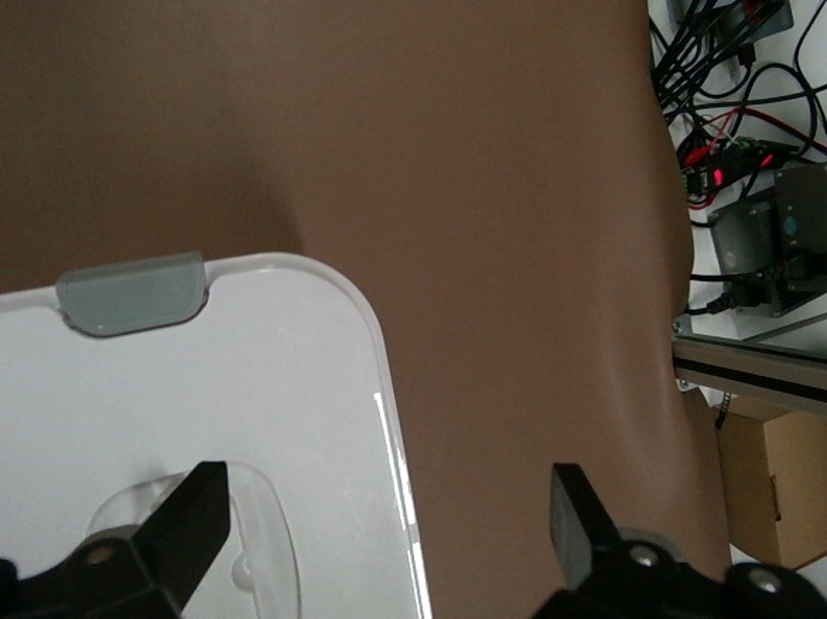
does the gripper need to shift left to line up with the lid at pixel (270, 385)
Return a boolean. True
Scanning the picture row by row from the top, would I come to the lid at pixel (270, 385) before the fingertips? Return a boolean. True.
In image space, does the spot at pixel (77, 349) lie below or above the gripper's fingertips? The spot at pixel (77, 349) appears above the gripper's fingertips in the frame.
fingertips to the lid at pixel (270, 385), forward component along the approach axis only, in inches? 4.9 in more.
